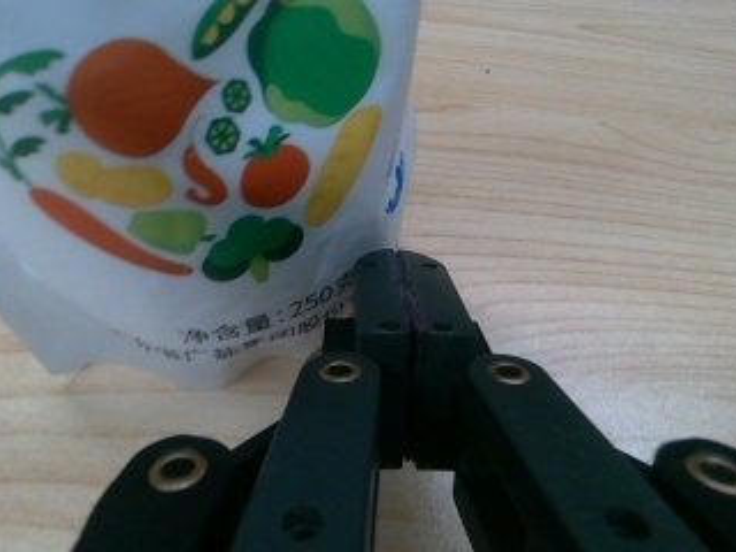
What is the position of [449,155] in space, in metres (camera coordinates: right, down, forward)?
(0.026, -0.038, 0.160)

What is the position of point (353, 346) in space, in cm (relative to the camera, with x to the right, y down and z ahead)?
(-0.3, 1.2, 8.6)

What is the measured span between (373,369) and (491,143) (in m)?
0.114

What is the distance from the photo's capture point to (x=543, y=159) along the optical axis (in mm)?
159

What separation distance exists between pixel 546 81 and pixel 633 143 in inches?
1.56

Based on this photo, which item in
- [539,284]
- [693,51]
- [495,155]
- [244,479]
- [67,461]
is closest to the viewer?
[244,479]

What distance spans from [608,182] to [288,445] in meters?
0.135

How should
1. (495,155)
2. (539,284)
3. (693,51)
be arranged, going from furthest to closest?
1. (693,51)
2. (495,155)
3. (539,284)

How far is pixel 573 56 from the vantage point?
0.191 metres

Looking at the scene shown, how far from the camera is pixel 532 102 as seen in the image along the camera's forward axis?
17.5 cm

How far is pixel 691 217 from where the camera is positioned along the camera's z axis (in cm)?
14.5

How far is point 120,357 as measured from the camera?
4.57 inches

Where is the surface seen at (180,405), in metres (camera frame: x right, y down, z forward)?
(-0.043, 0.030, 0.113)

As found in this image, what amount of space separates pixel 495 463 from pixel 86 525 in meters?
0.046

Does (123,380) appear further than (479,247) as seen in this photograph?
No

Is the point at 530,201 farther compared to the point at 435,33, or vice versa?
the point at 435,33

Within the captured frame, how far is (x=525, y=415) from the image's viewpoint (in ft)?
0.206

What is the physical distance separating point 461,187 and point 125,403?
0.108 meters

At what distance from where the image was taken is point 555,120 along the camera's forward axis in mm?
169

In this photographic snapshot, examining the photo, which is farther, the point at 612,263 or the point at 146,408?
the point at 612,263

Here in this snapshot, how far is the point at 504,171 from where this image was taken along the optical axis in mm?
156

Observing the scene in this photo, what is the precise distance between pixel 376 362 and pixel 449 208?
80 mm

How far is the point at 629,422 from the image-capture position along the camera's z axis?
4.38 inches
